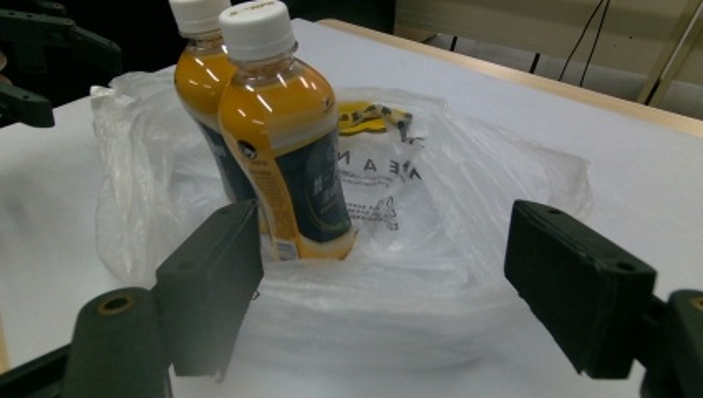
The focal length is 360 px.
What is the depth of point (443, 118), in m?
0.300
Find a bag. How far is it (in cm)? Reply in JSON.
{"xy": [463, 191], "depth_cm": 26.1}
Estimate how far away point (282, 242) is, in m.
0.218
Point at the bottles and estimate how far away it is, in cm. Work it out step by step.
Position in the image: (282, 150)
Edges: (225, 141), (336, 125)
Size in the image = sqrt((336 - 225)**2 + (141 - 125)**2) = 112 px
Actual size ~ 5.4 cm
Distance from the camera = focal length * actual size / size in the image = 360 * 5.4 / 112 = 17.4 cm
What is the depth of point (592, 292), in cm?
6.8
